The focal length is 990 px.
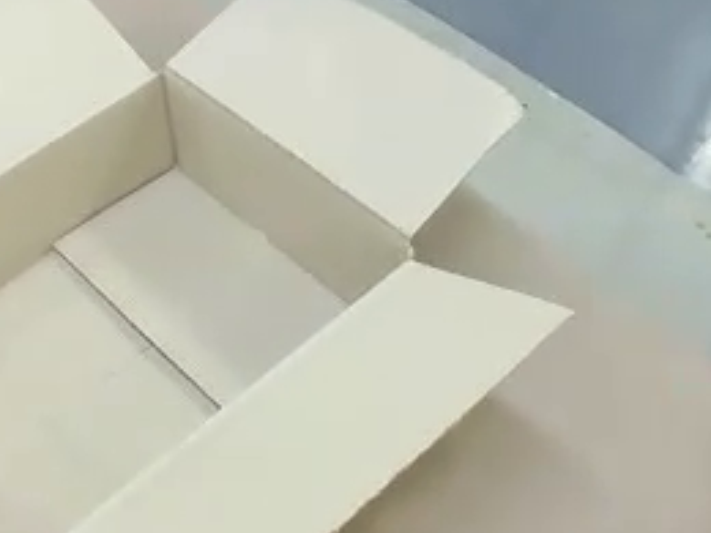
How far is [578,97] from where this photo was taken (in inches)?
85.86

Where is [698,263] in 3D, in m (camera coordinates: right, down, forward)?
(0.684, -0.017, 1.873)

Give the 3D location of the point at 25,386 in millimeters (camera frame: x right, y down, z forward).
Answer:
(-228, 80, 645)

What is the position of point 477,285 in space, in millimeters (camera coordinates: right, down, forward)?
(69, 10, 553)

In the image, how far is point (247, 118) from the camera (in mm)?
662

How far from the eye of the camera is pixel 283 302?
0.694 m

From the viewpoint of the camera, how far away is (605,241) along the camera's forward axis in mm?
1901

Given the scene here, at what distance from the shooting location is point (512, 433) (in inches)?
24.76

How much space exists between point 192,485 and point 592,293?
0.347m

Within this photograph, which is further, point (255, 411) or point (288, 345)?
point (288, 345)

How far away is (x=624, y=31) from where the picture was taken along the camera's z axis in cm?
235.7

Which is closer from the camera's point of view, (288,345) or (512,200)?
(288,345)

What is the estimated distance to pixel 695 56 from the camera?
91.07 inches

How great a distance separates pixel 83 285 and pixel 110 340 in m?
0.056

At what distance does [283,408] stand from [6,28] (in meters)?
0.367

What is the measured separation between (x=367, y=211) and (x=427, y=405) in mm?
165

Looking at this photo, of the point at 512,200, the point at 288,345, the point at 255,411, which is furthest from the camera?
the point at 512,200

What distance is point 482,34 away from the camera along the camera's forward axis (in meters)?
2.318

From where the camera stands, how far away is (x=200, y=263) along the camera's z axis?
0.715m

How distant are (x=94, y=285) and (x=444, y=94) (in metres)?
0.288

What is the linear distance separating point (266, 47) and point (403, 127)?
12.8 cm

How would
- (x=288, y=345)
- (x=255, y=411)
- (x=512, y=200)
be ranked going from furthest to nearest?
1. (x=512, y=200)
2. (x=288, y=345)
3. (x=255, y=411)
